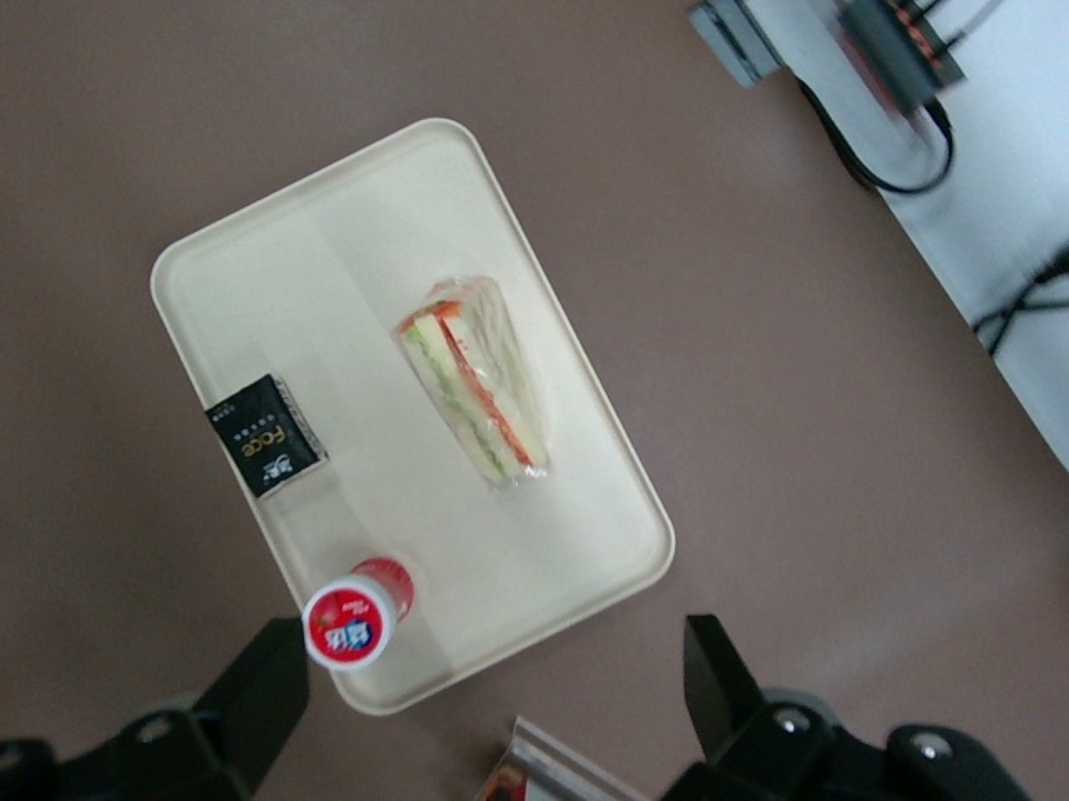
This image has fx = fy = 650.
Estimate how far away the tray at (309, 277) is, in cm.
48.3
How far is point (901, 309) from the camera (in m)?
0.480
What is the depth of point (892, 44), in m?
0.470
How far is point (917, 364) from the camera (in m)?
0.478
